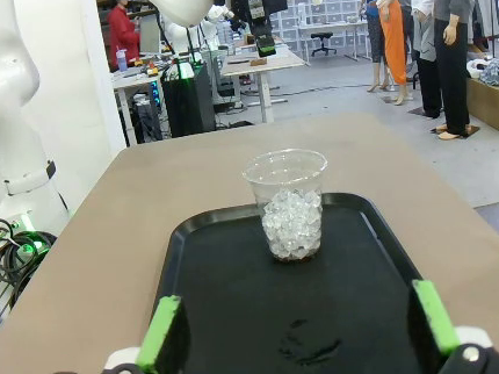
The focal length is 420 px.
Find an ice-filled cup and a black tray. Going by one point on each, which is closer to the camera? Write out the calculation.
Ice-filled cup: at (283, 178), depth ≈ 44.6 cm
Black tray: at (296, 340), depth ≈ 33.4 cm
Depths: 33.4 < 44.6
Answer: black tray
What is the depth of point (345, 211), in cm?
51.9
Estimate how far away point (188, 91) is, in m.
2.985
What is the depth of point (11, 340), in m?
0.375
